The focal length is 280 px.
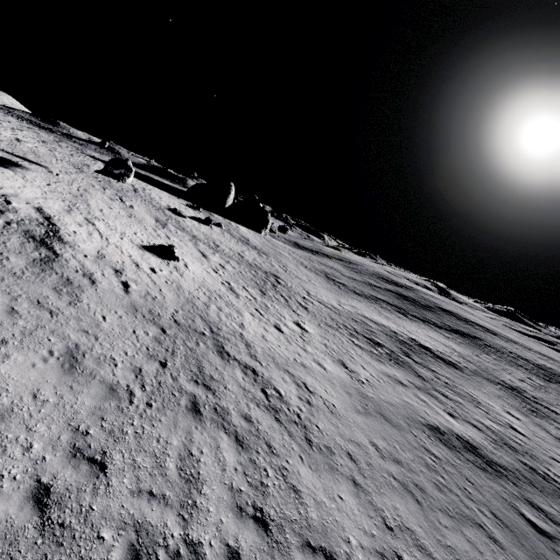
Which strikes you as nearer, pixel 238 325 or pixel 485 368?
pixel 238 325

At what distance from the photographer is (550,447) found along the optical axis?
62.9 ft

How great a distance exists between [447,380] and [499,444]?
7.83m

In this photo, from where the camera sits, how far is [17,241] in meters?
12.1

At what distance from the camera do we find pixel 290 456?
9.27 meters

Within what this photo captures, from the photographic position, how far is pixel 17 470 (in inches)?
219

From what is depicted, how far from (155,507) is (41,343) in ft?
19.0

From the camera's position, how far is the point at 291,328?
20.3 metres

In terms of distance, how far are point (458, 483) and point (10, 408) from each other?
15.9 metres

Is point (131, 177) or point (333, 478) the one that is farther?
point (131, 177)

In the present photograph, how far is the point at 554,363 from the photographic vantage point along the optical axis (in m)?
49.4

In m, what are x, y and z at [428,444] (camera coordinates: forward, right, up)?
(13.82, 7.32, -8.10)

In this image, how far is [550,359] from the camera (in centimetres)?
5297

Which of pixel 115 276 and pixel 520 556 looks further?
pixel 115 276

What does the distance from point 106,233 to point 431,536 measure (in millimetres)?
21798

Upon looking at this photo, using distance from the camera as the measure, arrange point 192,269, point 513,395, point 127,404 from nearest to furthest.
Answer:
1. point 127,404
2. point 192,269
3. point 513,395

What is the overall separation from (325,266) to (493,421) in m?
48.0

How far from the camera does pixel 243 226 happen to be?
61.5m

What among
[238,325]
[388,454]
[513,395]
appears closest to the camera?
[388,454]

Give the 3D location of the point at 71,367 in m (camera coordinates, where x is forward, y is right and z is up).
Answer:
(8.20, -6.11, -2.55)

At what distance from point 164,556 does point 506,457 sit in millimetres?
18694

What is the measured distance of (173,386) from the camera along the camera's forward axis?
959cm

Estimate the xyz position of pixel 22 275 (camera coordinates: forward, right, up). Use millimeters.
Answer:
(10484, -9649, 180)
